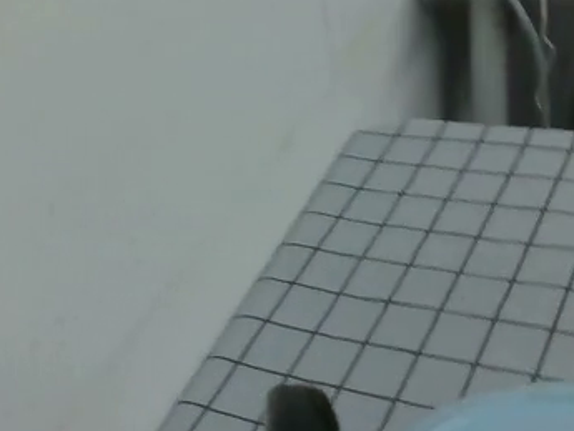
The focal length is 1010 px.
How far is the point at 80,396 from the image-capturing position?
2.183 feet

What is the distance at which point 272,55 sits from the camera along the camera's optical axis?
2.677 feet

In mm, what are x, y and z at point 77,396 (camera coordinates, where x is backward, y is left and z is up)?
(-661, 138, -120)

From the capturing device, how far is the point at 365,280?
863 millimetres

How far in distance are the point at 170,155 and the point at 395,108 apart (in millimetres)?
427

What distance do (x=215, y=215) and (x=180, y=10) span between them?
0.568 ft

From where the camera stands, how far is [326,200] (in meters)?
0.980

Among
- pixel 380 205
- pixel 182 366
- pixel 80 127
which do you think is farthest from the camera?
pixel 380 205

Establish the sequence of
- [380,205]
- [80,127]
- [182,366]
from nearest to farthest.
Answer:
[80,127] → [182,366] → [380,205]

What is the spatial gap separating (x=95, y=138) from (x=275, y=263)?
1.011 feet

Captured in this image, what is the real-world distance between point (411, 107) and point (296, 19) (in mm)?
307

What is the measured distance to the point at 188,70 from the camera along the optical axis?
2.325 ft

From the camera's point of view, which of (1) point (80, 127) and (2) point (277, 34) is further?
(2) point (277, 34)

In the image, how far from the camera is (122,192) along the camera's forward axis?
0.665m

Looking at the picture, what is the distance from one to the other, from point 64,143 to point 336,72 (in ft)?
1.281

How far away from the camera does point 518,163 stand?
981 mm

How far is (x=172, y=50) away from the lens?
685 millimetres

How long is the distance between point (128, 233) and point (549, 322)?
0.326 meters

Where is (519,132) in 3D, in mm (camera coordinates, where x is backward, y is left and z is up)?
(-1032, -231, 83)

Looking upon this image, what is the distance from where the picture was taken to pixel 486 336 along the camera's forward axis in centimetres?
77.7

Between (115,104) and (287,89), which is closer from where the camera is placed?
(115,104)

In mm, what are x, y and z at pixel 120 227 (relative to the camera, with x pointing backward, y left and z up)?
(-671, 111, -8)

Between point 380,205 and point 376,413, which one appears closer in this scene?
point 376,413
